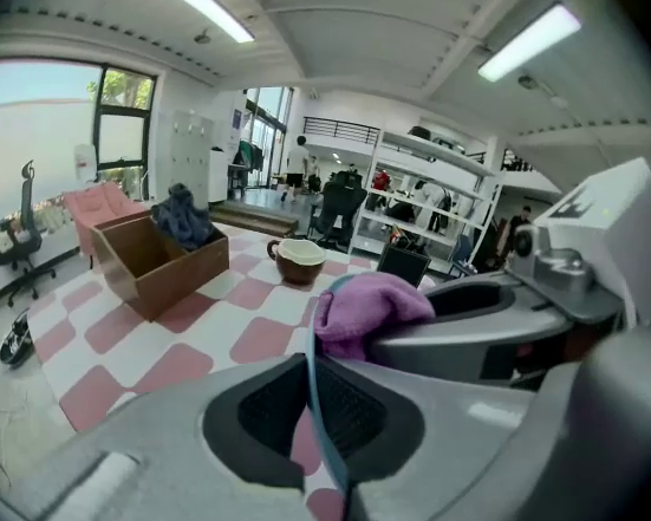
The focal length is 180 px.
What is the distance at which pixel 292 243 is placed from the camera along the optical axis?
0.364 meters

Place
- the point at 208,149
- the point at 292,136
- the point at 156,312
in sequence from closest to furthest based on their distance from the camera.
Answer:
the point at 156,312 < the point at 208,149 < the point at 292,136

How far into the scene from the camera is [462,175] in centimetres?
222.0

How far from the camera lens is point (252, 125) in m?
3.916

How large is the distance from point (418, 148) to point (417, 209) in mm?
1009

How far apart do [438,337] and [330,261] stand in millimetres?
412

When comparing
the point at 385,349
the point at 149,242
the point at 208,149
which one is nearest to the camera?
the point at 385,349

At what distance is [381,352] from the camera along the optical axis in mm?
86

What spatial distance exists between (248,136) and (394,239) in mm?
5338

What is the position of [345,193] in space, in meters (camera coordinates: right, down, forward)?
(0.227, -0.746, 1.914)

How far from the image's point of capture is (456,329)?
0.228 feet

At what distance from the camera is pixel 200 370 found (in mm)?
149

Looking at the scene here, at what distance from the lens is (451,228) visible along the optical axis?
2900 millimetres

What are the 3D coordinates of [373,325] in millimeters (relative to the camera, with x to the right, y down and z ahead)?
(26, 34, 89)

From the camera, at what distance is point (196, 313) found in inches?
8.54

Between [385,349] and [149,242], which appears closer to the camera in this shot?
[385,349]

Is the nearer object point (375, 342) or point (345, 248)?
point (375, 342)

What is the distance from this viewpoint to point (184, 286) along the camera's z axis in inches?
9.08

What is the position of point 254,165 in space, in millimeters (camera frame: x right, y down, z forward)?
(-1895, -2617, 4341)

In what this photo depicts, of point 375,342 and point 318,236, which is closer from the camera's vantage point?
point 375,342

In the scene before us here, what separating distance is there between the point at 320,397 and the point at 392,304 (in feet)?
0.219

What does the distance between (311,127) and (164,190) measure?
533.5 centimetres

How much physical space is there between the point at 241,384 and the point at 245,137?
17.736 feet
